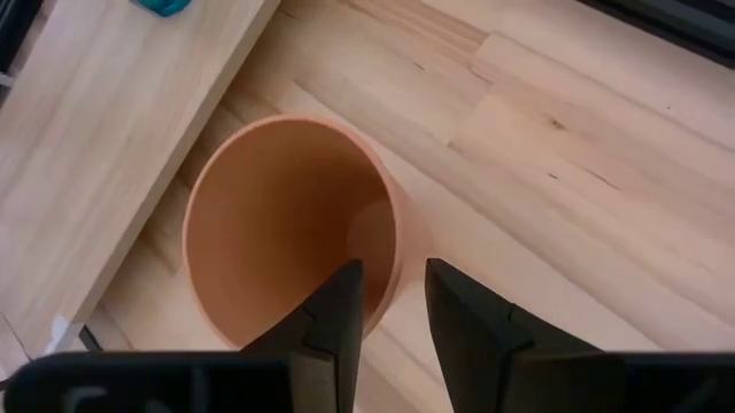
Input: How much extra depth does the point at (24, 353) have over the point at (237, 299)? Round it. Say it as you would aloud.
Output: seventeen centimetres
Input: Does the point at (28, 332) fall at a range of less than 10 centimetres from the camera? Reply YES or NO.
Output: NO
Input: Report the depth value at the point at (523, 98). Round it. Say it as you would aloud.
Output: twenty-two centimetres
